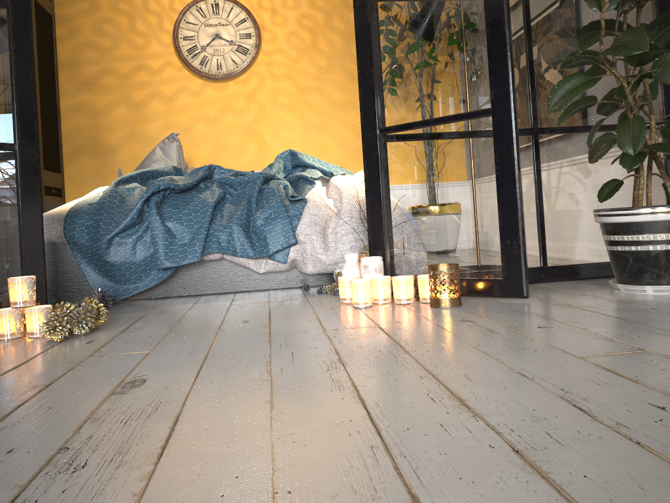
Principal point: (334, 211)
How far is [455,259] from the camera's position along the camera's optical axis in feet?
6.98

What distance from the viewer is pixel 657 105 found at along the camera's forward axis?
8.24 ft

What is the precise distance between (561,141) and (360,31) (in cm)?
96

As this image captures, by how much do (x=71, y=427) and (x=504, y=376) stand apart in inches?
30.1

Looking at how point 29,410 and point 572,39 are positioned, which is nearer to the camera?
point 29,410

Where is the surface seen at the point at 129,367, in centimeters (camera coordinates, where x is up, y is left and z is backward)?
(-37, 49, -137)

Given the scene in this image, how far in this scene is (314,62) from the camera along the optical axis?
16.5 ft

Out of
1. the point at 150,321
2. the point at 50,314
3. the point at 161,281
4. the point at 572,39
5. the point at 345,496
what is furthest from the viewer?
the point at 161,281

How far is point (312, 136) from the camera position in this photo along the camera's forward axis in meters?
5.01

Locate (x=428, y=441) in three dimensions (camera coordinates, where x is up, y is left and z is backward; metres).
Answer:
(-0.32, -0.13, -0.80)

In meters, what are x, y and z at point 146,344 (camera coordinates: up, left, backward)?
(-0.37, 0.53, -1.62)

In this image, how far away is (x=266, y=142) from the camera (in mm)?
4957

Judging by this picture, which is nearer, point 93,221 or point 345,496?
point 345,496

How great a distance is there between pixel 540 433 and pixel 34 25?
4.62 meters

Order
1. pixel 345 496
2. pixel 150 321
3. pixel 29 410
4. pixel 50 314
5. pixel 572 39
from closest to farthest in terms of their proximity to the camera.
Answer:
pixel 345 496 → pixel 29 410 → pixel 50 314 → pixel 150 321 → pixel 572 39

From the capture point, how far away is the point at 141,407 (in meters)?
1.04

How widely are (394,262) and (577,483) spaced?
1.65 m

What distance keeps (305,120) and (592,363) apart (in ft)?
13.4

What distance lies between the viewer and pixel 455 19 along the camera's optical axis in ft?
6.91

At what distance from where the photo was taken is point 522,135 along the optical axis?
7.97 feet

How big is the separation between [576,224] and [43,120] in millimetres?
3827

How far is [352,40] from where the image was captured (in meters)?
5.07

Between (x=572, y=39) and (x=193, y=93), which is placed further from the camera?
(x=193, y=93)
